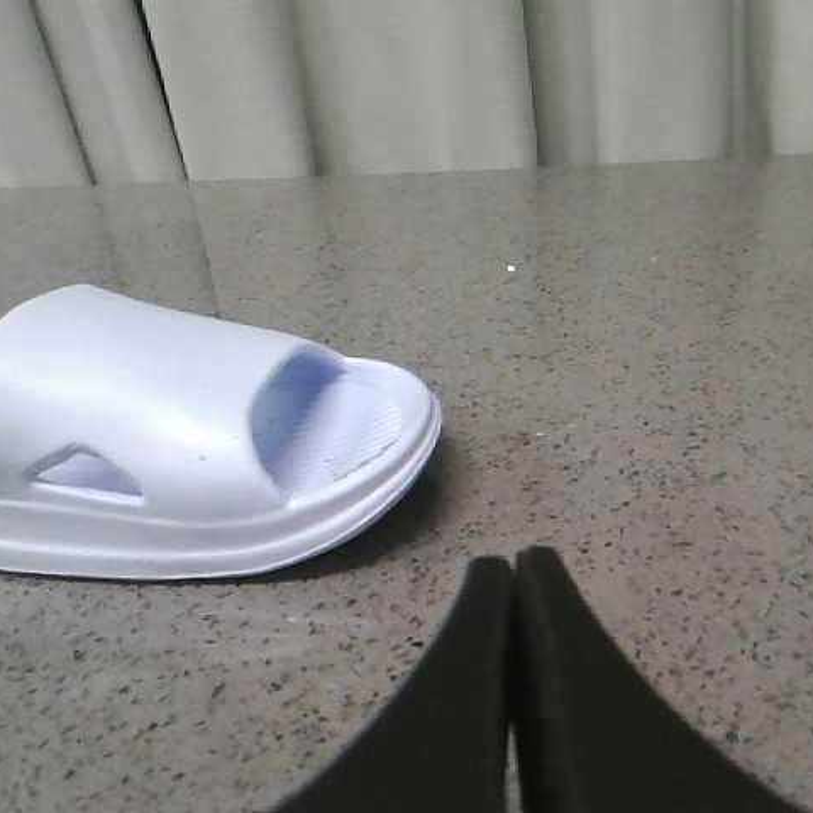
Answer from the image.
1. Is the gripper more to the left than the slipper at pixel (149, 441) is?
no
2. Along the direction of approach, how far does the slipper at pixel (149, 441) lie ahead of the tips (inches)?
Approximately 3.9 inches.
